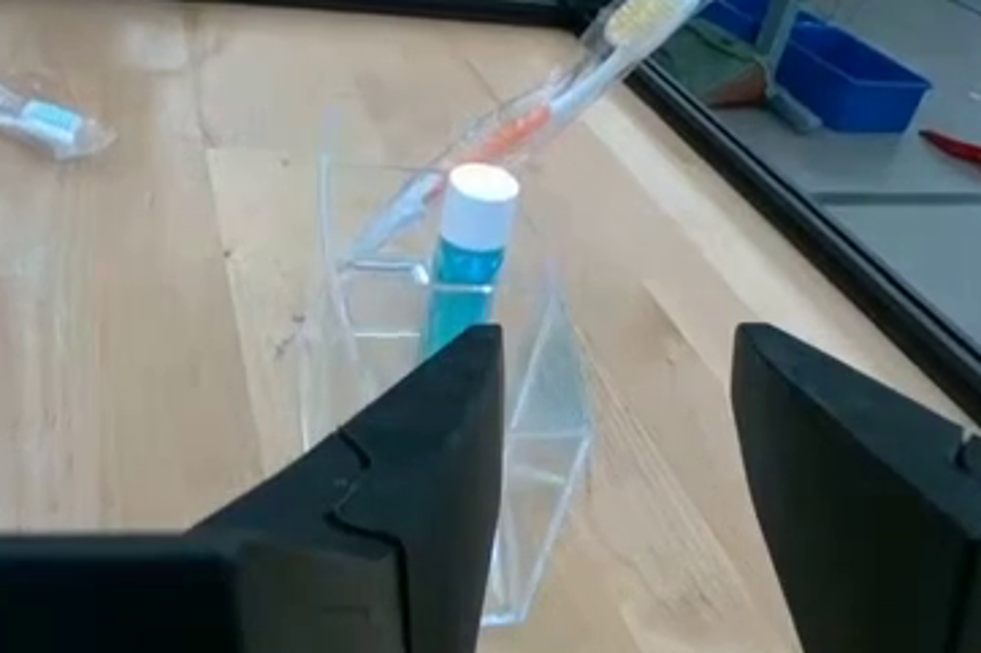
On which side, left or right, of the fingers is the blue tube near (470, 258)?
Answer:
My answer: left.
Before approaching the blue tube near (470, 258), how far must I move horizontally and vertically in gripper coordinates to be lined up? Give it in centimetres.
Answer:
It's 3.1 cm to the left and 5.7 cm down in the gripper's frame.
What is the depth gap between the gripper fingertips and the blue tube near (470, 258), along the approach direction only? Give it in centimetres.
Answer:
That'd be 15.8 cm.
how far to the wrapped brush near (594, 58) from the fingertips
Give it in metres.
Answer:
The gap is 0.205 m.
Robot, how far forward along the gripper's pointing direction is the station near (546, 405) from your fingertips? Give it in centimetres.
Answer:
19.3 cm or so.
